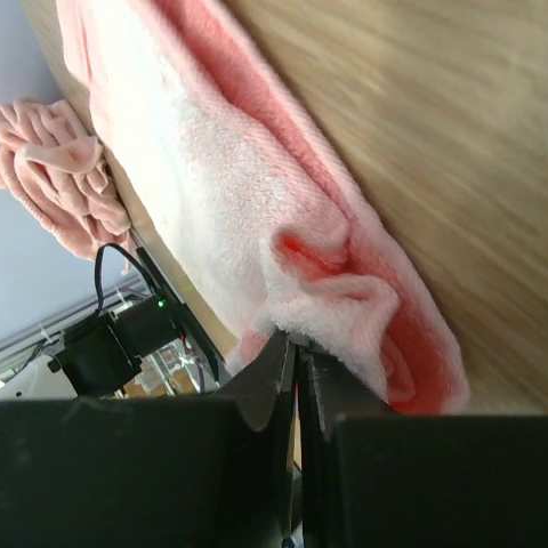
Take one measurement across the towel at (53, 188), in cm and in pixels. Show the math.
Physical span: about 20.2 cm
Edge pixels: (20, 99), (79, 256)
Span in the image = sqrt((79 - 20)^2 + (256 - 99)^2) = 168 px
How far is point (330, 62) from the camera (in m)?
0.092
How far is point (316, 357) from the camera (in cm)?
10.7
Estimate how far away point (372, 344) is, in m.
0.108
